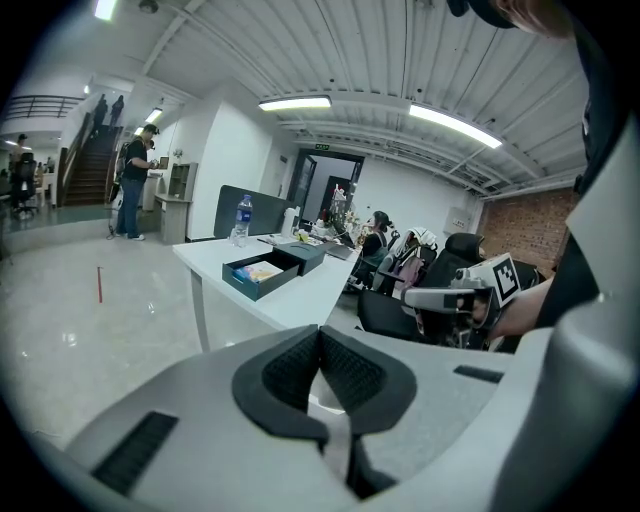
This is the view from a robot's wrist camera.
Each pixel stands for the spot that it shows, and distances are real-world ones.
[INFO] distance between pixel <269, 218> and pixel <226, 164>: 223.3 cm
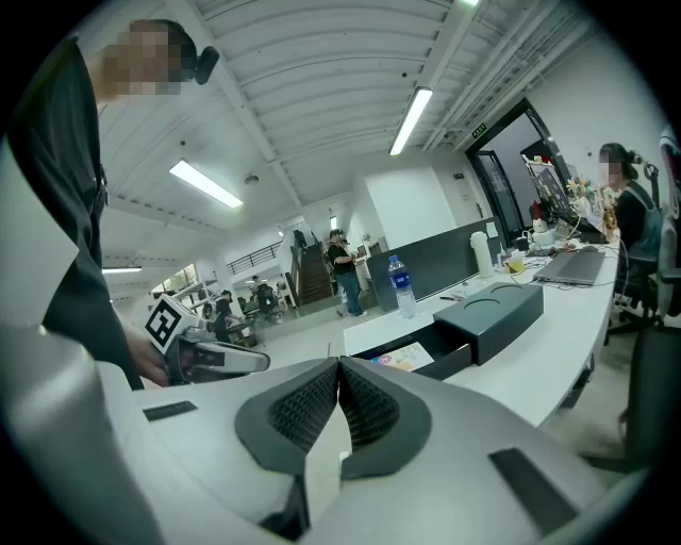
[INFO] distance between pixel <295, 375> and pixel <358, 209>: 370.3 cm
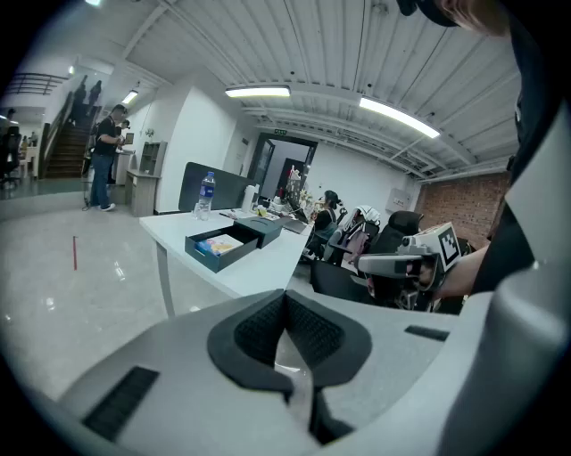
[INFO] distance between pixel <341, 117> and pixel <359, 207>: 227.2 cm
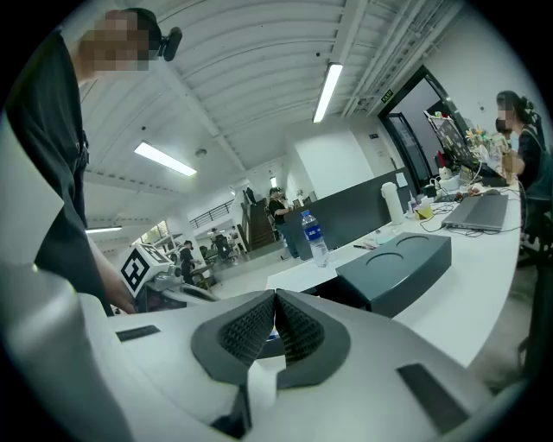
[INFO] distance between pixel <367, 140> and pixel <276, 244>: 370.3 cm
